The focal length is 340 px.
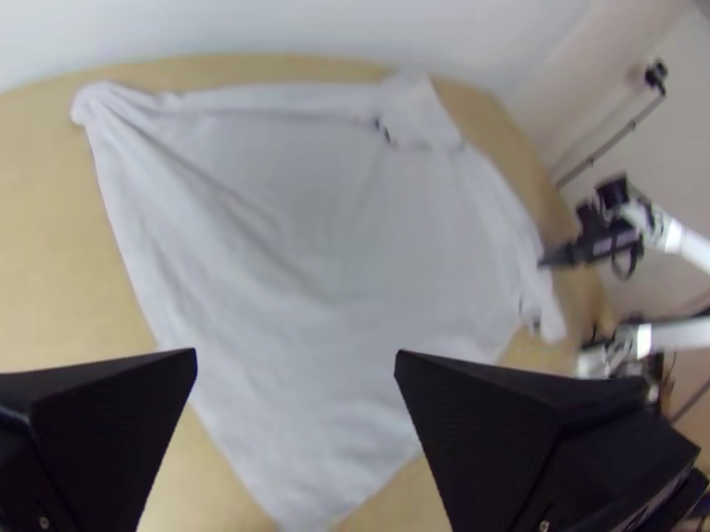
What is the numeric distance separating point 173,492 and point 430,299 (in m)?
0.337

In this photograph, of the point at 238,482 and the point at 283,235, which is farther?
the point at 283,235

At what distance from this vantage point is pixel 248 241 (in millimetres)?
321

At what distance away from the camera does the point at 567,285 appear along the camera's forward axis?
0.598 meters

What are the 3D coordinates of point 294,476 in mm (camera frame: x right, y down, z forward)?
(-46, 185, 254)

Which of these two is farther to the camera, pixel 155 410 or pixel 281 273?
pixel 281 273

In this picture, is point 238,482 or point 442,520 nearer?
point 238,482

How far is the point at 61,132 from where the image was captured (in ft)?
0.865

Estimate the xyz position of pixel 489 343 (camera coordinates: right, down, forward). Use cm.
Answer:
(18.2, 10.1, 42.3)

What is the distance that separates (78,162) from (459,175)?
0.545m

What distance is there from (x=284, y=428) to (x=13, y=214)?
348 millimetres

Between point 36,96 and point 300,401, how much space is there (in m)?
0.510

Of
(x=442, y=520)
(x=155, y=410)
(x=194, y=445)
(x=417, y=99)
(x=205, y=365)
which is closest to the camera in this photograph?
(x=155, y=410)

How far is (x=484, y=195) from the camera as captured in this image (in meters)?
0.555

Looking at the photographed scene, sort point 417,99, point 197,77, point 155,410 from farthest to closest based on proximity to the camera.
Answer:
point 417,99 → point 197,77 → point 155,410

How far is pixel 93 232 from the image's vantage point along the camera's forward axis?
0.821 feet

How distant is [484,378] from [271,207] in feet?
1.040

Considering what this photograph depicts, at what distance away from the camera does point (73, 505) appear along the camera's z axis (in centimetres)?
3.3

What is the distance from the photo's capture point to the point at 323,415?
0.949 ft

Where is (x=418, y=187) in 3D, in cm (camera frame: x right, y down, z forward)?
(9.3, -11.1, 47.3)

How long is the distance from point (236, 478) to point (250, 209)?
260mm

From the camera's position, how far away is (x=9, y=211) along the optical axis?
207 mm

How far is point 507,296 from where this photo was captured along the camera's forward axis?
0.478 m
